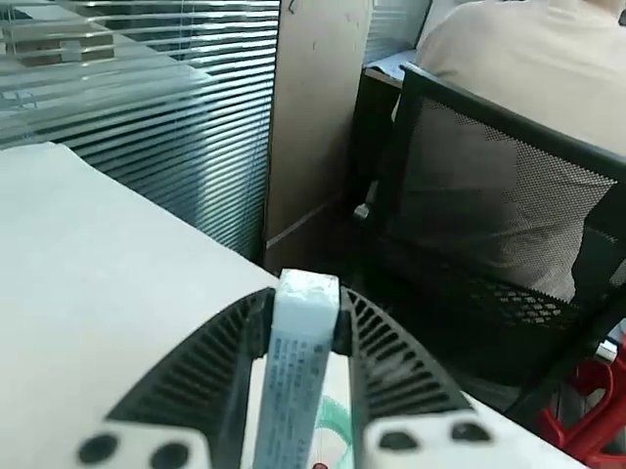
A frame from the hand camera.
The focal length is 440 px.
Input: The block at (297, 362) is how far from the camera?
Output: I'd say 12.8 centimetres.
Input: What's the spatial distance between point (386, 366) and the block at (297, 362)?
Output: roughly 3.7 centimetres
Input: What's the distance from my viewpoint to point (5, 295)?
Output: Point (5, 295) sits about 44.4 centimetres away.
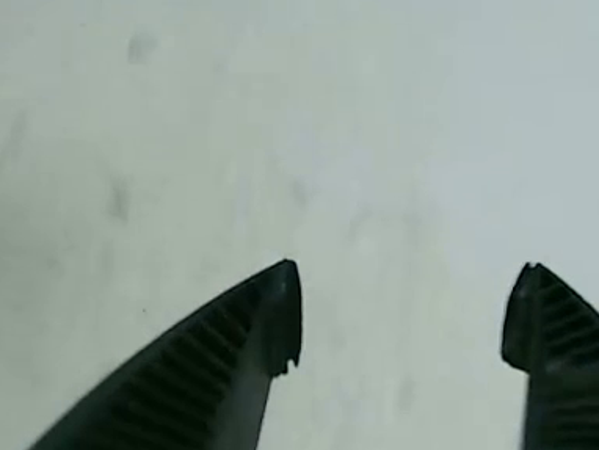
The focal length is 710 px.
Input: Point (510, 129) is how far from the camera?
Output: I'd say 35.7 centimetres.
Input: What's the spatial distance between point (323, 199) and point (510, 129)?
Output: roughly 11.3 centimetres
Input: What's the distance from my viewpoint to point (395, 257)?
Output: Point (395, 257) sits about 31.6 centimetres away.
